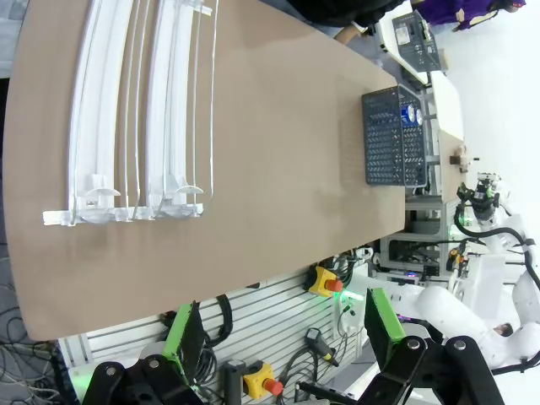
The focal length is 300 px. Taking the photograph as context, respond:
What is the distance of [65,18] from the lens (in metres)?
0.29

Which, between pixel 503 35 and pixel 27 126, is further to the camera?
pixel 503 35

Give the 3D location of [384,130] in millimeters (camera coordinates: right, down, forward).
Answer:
(310, -250, 811)

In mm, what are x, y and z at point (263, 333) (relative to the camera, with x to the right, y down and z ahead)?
(-34, 321, 803)

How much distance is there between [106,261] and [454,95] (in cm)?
364.6

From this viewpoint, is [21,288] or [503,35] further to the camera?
[503,35]

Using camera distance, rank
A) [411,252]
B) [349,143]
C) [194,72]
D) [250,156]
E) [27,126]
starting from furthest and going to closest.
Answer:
[411,252] → [349,143] → [250,156] → [194,72] → [27,126]

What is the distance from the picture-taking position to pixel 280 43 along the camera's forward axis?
0.61 meters

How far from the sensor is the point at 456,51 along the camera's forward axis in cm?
360.7

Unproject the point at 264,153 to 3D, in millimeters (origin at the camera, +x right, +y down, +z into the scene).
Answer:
(-22, -127, 589)

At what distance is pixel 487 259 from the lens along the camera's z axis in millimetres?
2376

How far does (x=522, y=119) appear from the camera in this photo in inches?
124.32

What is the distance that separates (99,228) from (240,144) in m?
0.29

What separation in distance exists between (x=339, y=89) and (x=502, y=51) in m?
4.43

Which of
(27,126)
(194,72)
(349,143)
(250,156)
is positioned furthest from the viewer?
(349,143)

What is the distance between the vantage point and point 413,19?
1.08 metres

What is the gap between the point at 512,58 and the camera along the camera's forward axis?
302.3 cm

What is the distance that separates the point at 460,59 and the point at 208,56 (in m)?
4.77

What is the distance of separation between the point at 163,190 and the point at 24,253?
0.22 meters

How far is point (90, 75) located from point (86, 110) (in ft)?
0.17

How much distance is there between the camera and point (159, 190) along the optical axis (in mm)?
429

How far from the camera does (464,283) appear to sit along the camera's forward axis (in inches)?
89.82

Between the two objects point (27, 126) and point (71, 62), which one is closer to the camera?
point (27, 126)
